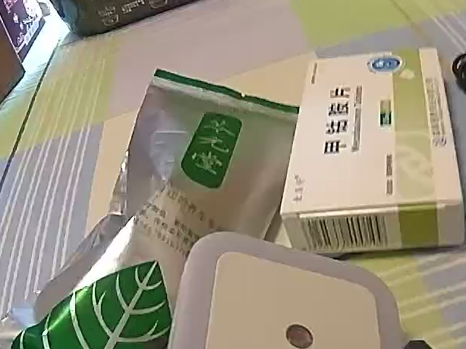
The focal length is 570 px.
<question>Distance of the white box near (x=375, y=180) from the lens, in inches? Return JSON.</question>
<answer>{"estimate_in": 8.9}</answer>
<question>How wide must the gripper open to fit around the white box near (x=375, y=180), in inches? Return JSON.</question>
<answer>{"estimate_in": 2.8}</answer>
